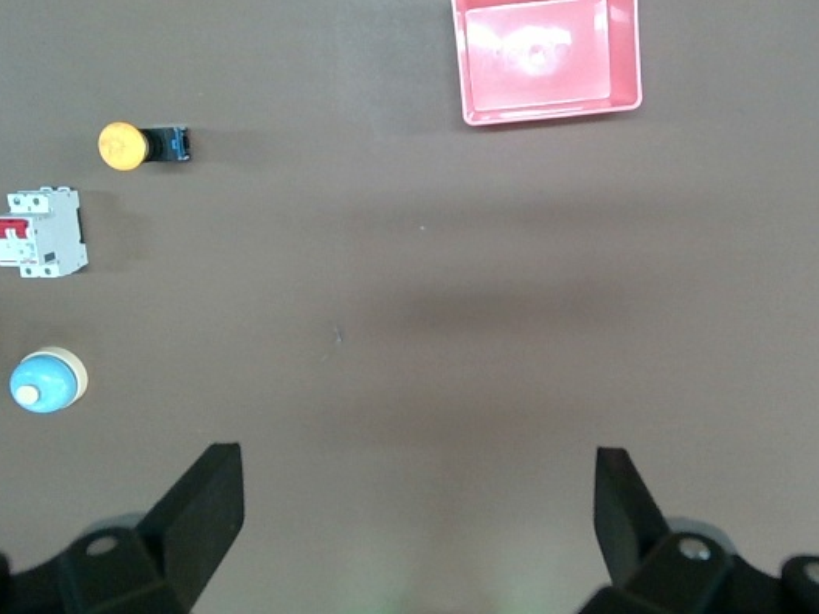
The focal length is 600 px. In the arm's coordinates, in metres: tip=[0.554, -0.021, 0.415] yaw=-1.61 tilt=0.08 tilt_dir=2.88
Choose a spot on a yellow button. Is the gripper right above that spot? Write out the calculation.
Yellow button: at (124, 144)
Spot straight below the gripper: (456, 220)
Error right in the picture ~ -0.267 m
Error up in the picture ~ 0.078 m
Picture right, in the arm's axes = (cos(yaw), sin(yaw)) = (cos(-1.61), sin(-1.61)) = (-0.039, -0.999)
Picture up, in the arm's axes = (-sin(yaw), cos(yaw)) = (0.999, -0.039)
Move = error right * picture right + error up * picture up = -0.267 * (-0.039, -0.999) + 0.078 * (0.999, -0.039) = (0.088, 0.264) m
New position = tip + move = (0.554, -0.021) + (0.088, 0.264) = (0.642, 0.243) m
Length of the move = sqrt(0.088**2 + 0.264**2) = 0.278 m
Lined up (within 0.02 m)? 0.278 >= 0.02, so no
